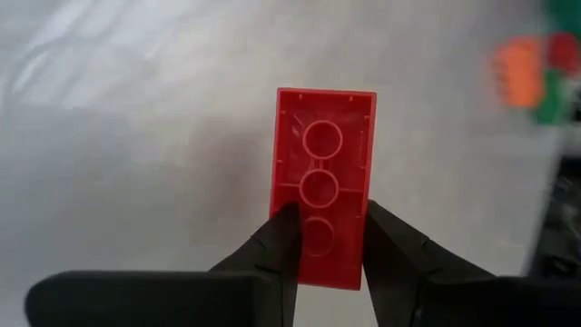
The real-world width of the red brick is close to 3.2 cm.
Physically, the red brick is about 6.4 cm in length.
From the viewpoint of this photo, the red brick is 9.8 cm away.
